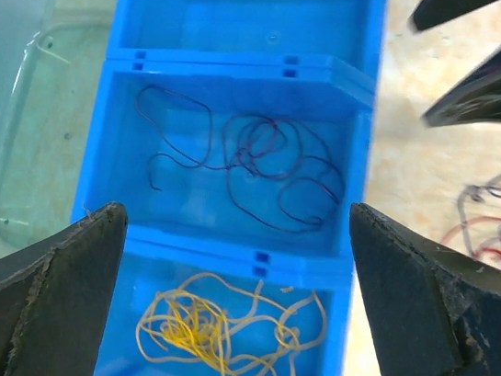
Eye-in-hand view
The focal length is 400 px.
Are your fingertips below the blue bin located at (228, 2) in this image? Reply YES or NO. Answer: YES.
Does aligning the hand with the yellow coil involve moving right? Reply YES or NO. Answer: NO
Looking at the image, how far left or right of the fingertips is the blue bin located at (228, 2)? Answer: 1.0 cm to the left, more or less.
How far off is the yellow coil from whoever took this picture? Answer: It's about 36.2 cm away.
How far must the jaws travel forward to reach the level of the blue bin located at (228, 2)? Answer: About 35.7 cm along the axis.
